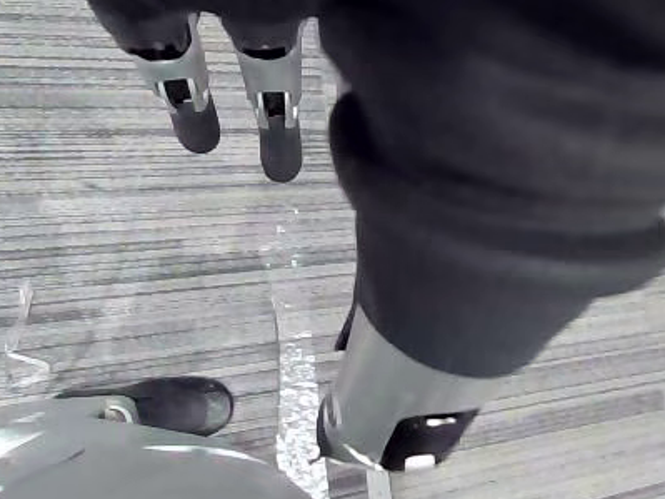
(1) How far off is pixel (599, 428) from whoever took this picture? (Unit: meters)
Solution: 0.72 meters
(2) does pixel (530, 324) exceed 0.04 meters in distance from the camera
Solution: yes
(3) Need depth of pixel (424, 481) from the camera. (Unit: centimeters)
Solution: 64 centimeters
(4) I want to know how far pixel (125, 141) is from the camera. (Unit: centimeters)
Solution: 58 centimeters
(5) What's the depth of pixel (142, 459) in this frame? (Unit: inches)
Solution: 7 inches
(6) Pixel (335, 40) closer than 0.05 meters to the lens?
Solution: no
